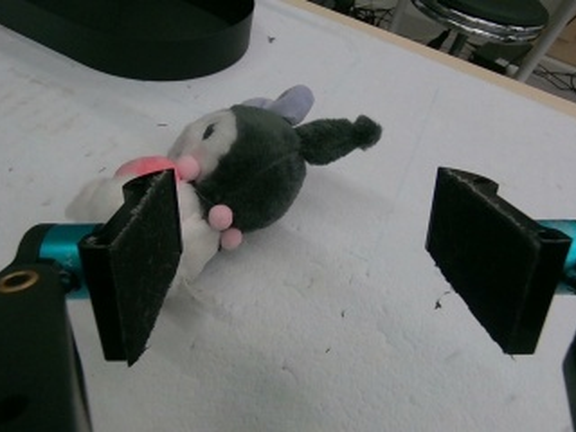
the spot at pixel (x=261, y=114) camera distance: 16 cm
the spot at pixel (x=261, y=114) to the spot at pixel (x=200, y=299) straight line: 8 cm
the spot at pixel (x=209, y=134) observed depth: 16 cm
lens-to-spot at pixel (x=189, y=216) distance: 15 cm
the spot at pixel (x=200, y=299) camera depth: 17 cm
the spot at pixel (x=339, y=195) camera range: 23 cm
